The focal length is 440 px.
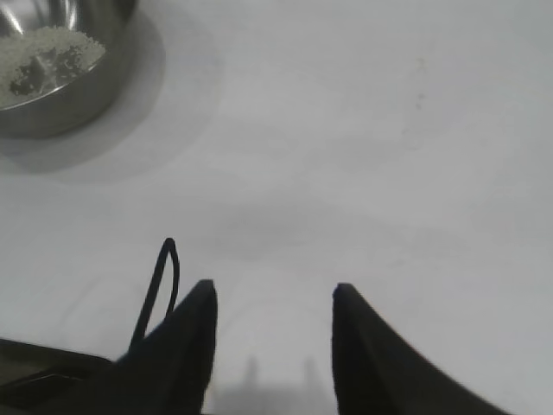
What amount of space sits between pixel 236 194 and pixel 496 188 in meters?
0.18

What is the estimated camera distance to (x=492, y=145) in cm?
32.6

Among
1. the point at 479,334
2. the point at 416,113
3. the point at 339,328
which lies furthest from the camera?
the point at 416,113

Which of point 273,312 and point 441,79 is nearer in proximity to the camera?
point 273,312

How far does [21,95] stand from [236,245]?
7.73 inches

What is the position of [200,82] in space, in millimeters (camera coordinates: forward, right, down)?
(346, -61, -90)

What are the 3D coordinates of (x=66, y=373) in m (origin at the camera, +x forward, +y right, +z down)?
(0.248, -0.118, 0.098)

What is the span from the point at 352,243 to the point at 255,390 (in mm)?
108

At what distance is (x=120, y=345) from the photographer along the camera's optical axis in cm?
26.1

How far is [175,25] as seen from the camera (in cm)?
37.1

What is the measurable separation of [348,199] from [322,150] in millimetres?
42

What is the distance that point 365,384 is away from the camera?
0.295 ft

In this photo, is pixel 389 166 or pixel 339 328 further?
pixel 389 166

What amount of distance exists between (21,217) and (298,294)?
0.618ft

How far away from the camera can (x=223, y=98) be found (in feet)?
1.11

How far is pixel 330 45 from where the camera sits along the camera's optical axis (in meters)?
0.37

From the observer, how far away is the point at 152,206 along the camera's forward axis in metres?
0.30

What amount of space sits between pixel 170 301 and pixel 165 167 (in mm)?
95

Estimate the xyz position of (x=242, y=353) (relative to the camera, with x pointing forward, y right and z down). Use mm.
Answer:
(260, -22, 91)

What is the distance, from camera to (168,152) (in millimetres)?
318

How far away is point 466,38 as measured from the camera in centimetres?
37.2

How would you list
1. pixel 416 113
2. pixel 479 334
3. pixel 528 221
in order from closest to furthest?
pixel 479 334
pixel 528 221
pixel 416 113
